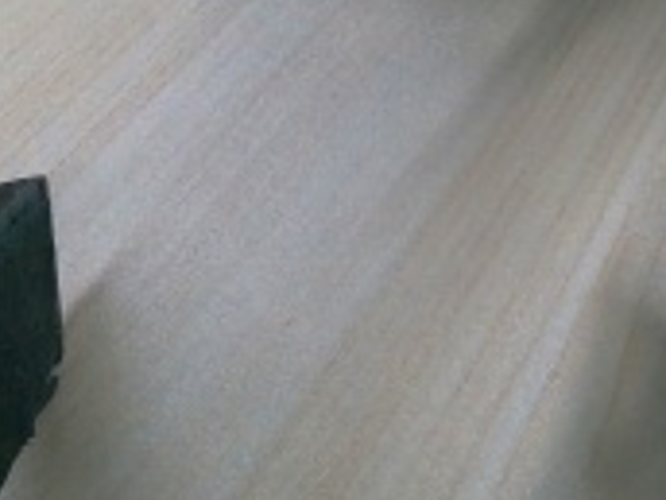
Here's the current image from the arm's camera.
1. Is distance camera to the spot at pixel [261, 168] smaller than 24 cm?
Yes
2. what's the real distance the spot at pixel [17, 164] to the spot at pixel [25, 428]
Somewhere around 4.6 cm.
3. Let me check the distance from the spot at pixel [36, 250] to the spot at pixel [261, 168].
Roughly 3.8 cm in a straight line.
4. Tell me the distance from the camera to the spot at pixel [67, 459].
Estimated at 9.9 cm.
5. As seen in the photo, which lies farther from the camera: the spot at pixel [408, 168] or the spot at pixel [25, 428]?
The spot at pixel [408, 168].
